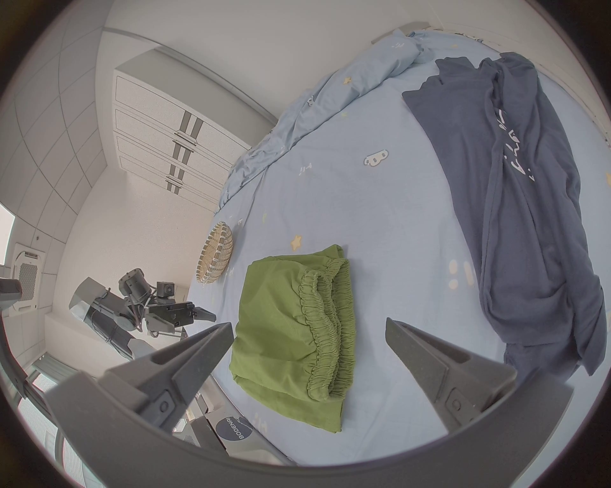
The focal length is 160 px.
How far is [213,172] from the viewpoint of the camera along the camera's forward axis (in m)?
1.569

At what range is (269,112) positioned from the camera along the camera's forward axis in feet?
4.489

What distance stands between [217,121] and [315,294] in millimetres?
1536

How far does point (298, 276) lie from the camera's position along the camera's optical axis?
0.214 meters

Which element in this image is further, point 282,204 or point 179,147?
point 179,147

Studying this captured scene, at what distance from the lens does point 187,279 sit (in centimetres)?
278.5

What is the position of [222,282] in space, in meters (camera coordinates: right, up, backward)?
(-0.313, -0.145, -0.585)

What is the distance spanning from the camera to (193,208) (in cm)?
225.8

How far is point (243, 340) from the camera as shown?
0.858 feet

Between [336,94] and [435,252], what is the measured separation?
592mm

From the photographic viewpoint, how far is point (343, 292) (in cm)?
21.6

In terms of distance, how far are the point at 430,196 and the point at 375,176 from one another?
0.108 meters

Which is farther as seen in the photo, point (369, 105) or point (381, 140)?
point (369, 105)

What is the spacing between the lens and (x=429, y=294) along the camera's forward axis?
15.1 cm

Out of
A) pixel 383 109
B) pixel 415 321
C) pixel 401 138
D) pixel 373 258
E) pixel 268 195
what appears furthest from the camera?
pixel 268 195

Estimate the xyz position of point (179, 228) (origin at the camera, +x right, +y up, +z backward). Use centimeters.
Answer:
(-201.4, 26.8, -225.4)

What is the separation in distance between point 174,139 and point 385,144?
182.4cm

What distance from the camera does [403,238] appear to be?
0.643 feet

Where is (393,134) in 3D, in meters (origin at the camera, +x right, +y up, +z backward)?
(0.177, 0.220, -0.265)

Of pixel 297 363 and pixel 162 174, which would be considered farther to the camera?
pixel 162 174

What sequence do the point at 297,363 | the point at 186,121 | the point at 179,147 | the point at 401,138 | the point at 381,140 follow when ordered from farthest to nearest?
the point at 179,147
the point at 186,121
the point at 381,140
the point at 401,138
the point at 297,363

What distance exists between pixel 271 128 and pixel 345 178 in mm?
1593

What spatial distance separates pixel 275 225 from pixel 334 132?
33.0 cm
